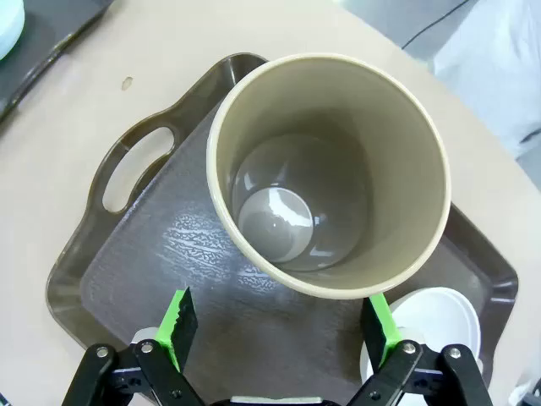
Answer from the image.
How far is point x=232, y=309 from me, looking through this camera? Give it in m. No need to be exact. 0.24m.
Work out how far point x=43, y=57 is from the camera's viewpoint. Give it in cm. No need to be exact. 25cm.
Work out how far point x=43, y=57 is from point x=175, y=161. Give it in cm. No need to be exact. 23cm.
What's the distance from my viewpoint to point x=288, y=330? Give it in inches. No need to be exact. 9in.
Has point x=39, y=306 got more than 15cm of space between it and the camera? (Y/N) Y.
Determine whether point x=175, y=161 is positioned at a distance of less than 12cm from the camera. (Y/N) N.
